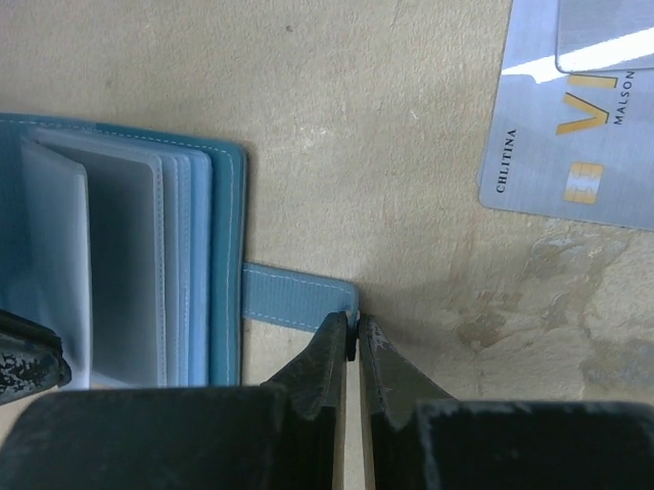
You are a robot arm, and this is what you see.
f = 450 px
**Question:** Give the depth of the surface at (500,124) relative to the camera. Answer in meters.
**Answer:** Maybe 0.121 meters.

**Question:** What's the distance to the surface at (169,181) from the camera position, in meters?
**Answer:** It's 0.144 meters away.

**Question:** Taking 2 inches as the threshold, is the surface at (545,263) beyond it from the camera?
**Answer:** Yes.

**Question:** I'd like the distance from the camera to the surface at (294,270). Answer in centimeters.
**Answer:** Roughly 15.5 centimeters from the viewpoint.

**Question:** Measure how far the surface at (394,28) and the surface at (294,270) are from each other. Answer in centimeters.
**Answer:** approx 8.2 centimeters

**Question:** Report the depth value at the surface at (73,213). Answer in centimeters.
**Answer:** Roughly 14.0 centimeters from the viewpoint.

